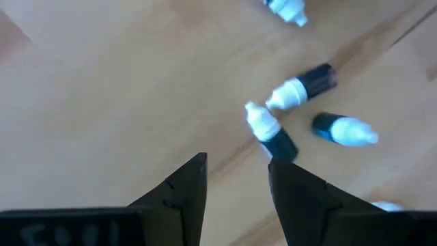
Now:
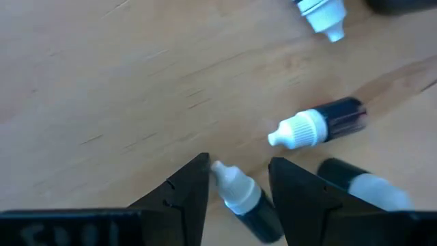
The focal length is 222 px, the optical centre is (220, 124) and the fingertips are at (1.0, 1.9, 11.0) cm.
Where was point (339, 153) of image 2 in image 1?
[324, 107]
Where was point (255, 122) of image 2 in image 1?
[254, 94]
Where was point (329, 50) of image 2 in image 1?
[301, 33]
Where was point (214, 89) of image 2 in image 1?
[222, 78]
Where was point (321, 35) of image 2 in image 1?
[292, 24]
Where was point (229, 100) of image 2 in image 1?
[233, 82]
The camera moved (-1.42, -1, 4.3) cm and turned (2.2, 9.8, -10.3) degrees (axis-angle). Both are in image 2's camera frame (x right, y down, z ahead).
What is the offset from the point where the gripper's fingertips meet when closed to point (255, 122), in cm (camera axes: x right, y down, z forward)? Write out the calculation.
Same point in image 1: (254, 94)
Lens distortion: small
Corrected for the turn = (254, 94) rotated by (-2.2, -9.8, 10.3) degrees = (220, 106)
Parallax in x = 220 - 255 = -35 px
Pixels from centre = 220 - 220 = 0 px
Depth = (focal length * move right - pixels from centre * move ahead) / parallax = (222 * (-1.42) - 0 * 4.3) / (-35) = (-315.24 - 0) / (-35) = -315.24 / (-35) = 9.0 cm
Right of the camera = (x - centre x) * depth / focal length = (255 - 220) * 9.0 / 222 = 1.4 cm
Down from the camera = (y - centre y) * depth / focal length = (122 - 124) * 9.0 / 222 = -0.1 cm
From the fingertips = (right, down, depth) - fingertips = (1.4, -0.1, 9.0) - (1.0, 1.9, 11.0) = (0.4, -2.0, -2.0) cm
Would the fingertips close on that exact spot? no
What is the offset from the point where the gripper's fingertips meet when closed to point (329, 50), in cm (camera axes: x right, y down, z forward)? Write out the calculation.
Same point in image 1: (301, 33)
Lens distortion: small
Corrected for the turn = (301, 33) rotated by (-2.2, -9.8, 10.3) degrees = (273, 59)
Parallax in x = 273 - 329 = -56 px
Pixels from centre = 273 - 220 = 53 px
Depth = (focal length * move right - pixels from centre * move ahead) / parallax = (222 * (-1.42) - 53 * 4.3) / (-56) = (-315.24 - 227.9) / (-56) = -543.14 / (-56) = 9.7 cm
Right of the camera = (x - centre x) * depth / focal length = (329 - 220) * 9.7 / 222 = 4.8 cm
Down from the camera = (y - centre y) * depth / focal length = (50 - 124) * 9.7 / 222 = -3.2 cm
From the fingertips = (right, down, depth) - fingertips = (4.8, -3.2, 9.7) - (1.0, 1.9, 11.0) = (3.8, -5.1, -1.3) cm
Would the fingertips close on that exact spot? no
